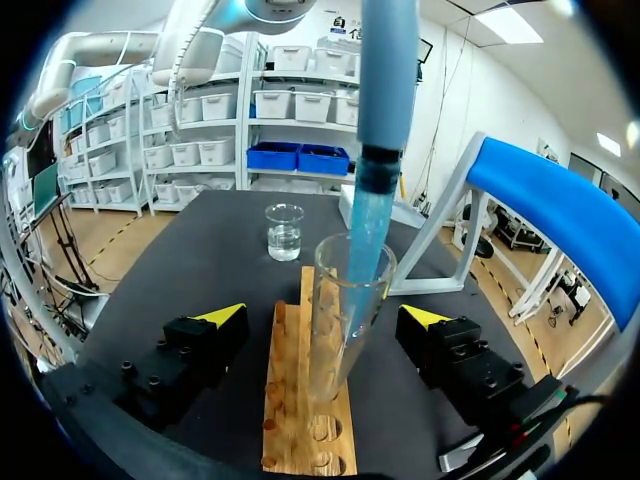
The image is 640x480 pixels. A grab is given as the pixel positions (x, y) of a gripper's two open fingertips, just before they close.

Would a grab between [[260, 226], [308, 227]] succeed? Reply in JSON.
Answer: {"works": true}

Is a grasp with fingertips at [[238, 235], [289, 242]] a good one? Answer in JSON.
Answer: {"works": false, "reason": "slips"}

